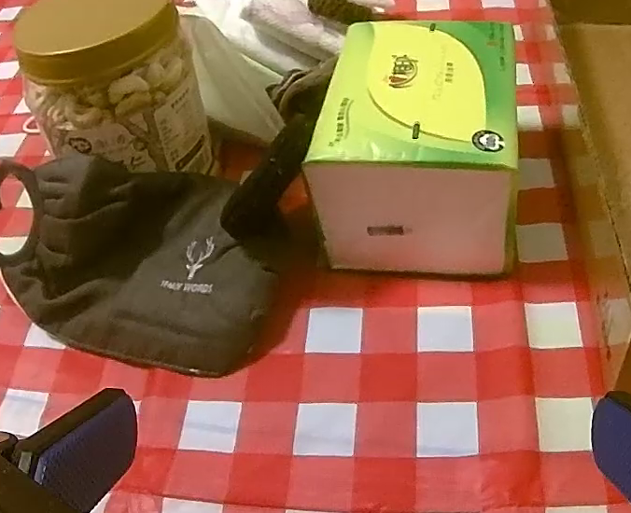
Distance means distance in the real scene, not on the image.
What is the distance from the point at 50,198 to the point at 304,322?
15.0cm

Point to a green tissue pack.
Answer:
(414, 145)

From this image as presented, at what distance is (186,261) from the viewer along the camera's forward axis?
35.6cm

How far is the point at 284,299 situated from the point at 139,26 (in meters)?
0.15

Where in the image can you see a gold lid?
(96, 17)

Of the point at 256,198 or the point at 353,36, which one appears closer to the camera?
the point at 256,198

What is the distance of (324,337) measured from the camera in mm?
337

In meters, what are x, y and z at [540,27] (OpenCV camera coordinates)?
(0.156, -0.160, 0.453)

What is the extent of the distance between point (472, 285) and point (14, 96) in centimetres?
40.4

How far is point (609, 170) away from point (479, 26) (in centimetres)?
11.2

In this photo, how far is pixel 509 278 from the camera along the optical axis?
1.126 feet

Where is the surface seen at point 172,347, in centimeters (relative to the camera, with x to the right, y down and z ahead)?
(-6.9, 4.4, 33.1)

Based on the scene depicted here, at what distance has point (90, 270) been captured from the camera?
0.36m

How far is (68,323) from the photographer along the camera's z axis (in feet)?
1.17

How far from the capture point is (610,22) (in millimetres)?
478

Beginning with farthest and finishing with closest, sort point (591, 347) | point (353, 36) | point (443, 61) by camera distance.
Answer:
point (353, 36) → point (443, 61) → point (591, 347)

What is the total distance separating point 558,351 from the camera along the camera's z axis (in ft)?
1.02

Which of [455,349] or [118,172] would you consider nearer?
[455,349]

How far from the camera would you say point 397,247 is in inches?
13.28

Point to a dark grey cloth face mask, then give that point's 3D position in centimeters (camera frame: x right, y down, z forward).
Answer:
(144, 266), at (-9.1, 0.6, 36.3)
